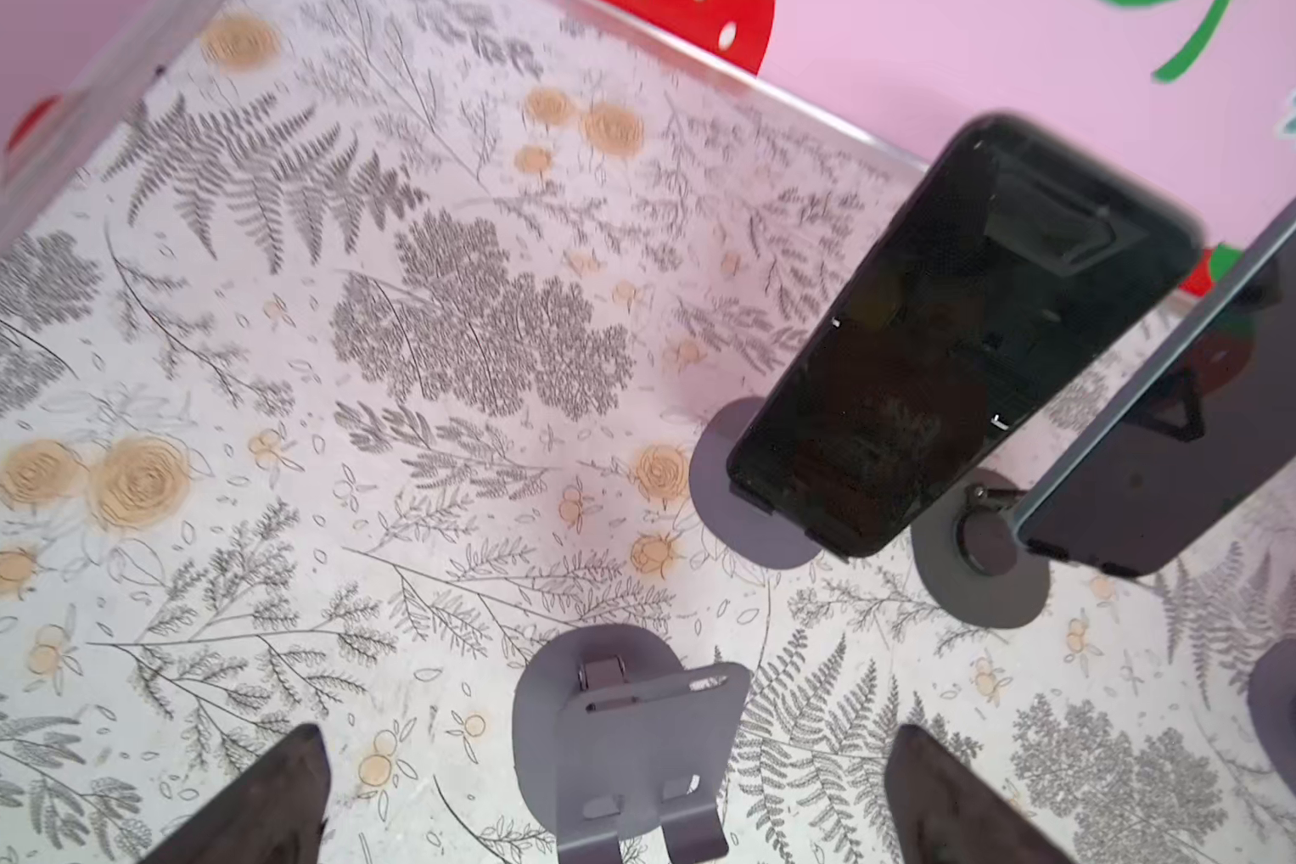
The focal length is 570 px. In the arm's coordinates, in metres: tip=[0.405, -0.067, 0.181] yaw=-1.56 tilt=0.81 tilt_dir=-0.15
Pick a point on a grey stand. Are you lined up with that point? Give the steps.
Grey stand: pixel (625, 725)
Going straight down, the gripper lands at: (564, 712)
Error right in the image ≈ 0.019 m
Error up in the image ≈ -0.004 m
Image right, in the arm's axes = (cos(yaw), sin(yaw)) = (cos(-1.56), sin(-1.56)) = (0.011, -1.000)
Image up, in the arm's axes = (-sin(yaw), cos(yaw)) = (1.000, 0.011)
Move = error right · image right + error up · image up = 0.019 · (0.011, -1.000) + (-0.004) · (1.000, 0.011) = (-0.004, -0.019) m
Target = tip + move = (0.405, -0.067) + (-0.004, -0.019) = (0.401, -0.086) m
Distance to move = √((-0.004)² + (-0.019)²) = 0.019 m
Lined up (within 0.02 m)? 0.019 < 0.02, so yes
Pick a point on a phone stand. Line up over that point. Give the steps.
Phone stand: pixel (987, 580)
Going straight down, the gripper lands at: (564, 712)
Error right in the image ≈ 0.237 m
Error up in the image ≈ 0.044 m
Image right, in the arm's axes = (cos(yaw), sin(yaw)) = (cos(-1.56), sin(-1.56)) = (0.011, -1.000)
Image up, in the arm's axes = (-sin(yaw), cos(yaw)) = (1.000, 0.011)
Move = error right · image right + error up · image up = 0.237 · (0.011, -1.000) + 0.044 · (1.000, 0.011) = (0.047, -0.237) m
Target = tip + move = (0.405, -0.067) + (0.047, -0.237) = (0.452, -0.304) m
Distance to move = √(0.047² + (-0.237)²) = 0.242 m
Already lined up (within 0.02 m)? 0.242 ≥ 0.02, so no
